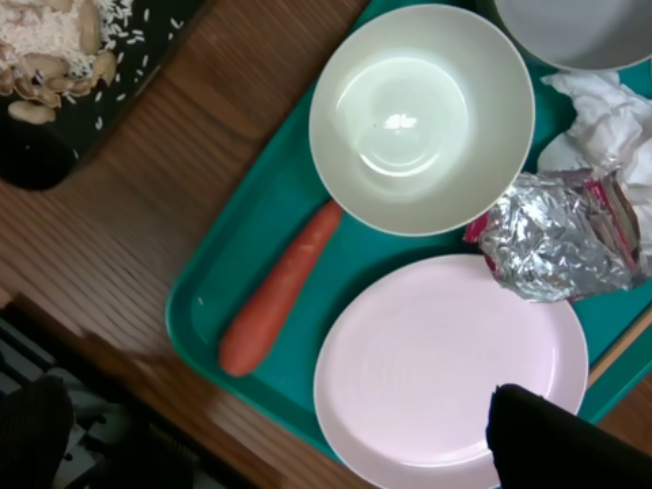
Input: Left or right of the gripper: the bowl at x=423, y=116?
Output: Right
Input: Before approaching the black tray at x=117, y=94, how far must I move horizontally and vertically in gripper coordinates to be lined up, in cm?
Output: 10.0 centimeters left, 3.7 centimeters up
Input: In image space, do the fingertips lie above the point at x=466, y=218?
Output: No
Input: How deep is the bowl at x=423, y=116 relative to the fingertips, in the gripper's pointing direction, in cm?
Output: 21.0 centimeters
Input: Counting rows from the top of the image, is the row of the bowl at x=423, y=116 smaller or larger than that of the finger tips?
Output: Smaller
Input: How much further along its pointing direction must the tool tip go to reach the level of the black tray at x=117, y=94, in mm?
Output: 212 millimeters
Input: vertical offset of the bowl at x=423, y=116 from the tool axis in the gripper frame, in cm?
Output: 2.4 centimeters up
